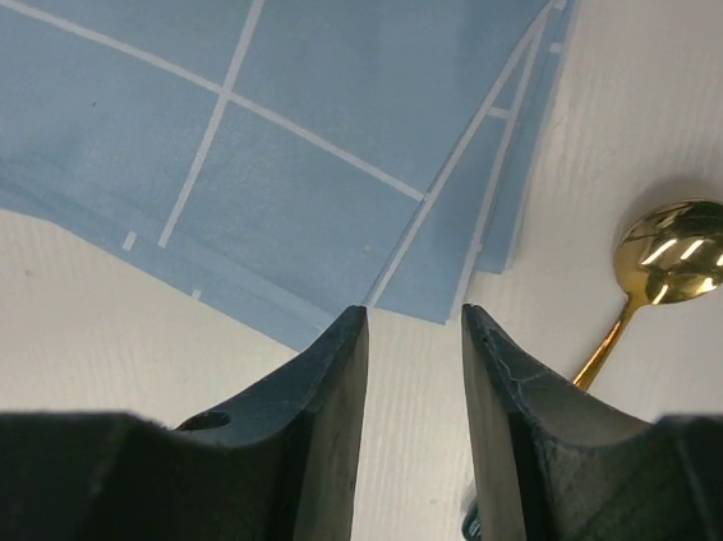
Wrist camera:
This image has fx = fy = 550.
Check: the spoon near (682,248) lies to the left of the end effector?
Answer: no
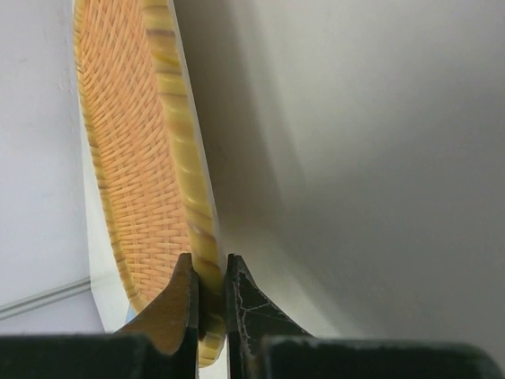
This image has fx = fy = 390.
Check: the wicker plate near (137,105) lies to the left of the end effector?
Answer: yes
